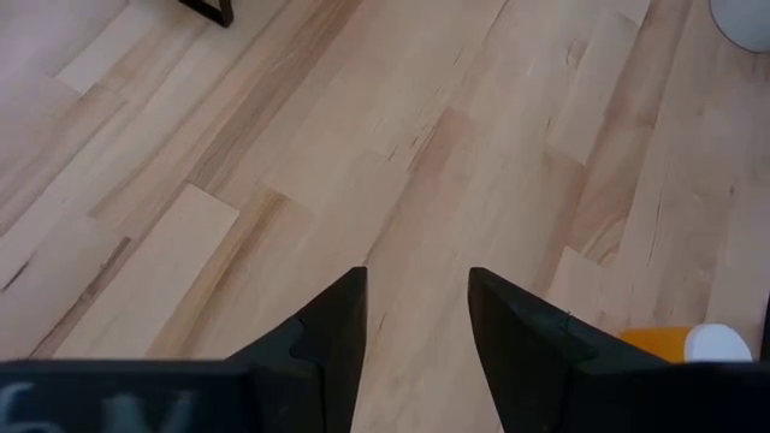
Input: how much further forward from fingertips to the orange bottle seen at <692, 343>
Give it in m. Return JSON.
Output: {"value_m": 0.11}
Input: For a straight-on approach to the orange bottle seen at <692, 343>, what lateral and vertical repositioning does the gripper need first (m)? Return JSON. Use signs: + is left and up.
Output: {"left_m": -0.19, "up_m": -0.10}
